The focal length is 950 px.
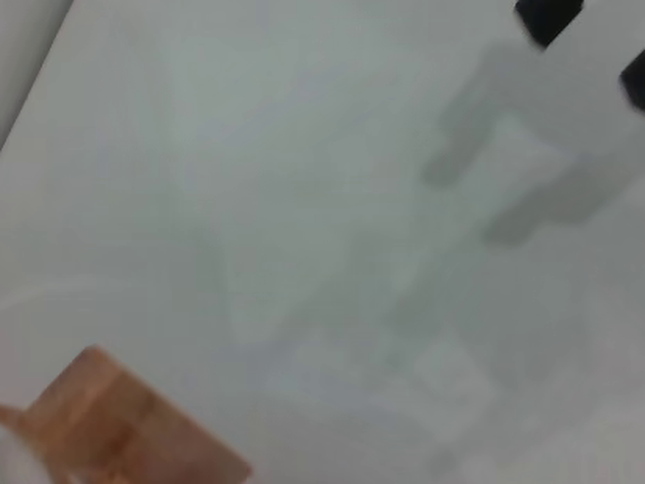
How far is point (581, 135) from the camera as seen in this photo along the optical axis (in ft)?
1.33

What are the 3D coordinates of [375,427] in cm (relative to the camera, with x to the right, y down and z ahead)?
(2.1, 7.3, 37.4)

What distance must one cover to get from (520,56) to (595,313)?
12.5 cm

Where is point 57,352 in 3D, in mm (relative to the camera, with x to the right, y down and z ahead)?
(-117, 49, 417)

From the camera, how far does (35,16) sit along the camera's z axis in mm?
504

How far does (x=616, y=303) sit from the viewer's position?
374mm

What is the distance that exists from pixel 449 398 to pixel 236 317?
0.319ft

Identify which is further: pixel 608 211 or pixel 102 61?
pixel 102 61

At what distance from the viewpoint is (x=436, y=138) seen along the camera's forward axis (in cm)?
42.2

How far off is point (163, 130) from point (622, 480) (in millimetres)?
256

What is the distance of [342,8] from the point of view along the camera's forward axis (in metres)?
0.46

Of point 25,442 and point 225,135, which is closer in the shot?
point 25,442

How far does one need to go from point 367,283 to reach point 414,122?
7.9 cm

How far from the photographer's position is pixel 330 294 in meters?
0.40

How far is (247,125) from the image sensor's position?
1.473ft

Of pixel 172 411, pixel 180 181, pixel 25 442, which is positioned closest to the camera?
pixel 25 442

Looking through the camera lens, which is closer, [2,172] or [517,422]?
[517,422]

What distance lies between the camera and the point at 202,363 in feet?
1.32

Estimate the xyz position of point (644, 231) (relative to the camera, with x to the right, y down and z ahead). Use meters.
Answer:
(0.127, -0.004, 0.384)

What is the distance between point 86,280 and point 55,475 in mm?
194

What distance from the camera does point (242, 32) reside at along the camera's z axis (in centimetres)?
47.3

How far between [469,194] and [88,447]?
209mm

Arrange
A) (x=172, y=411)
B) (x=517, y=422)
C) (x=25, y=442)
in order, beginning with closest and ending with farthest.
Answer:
(x=25, y=442) → (x=172, y=411) → (x=517, y=422)
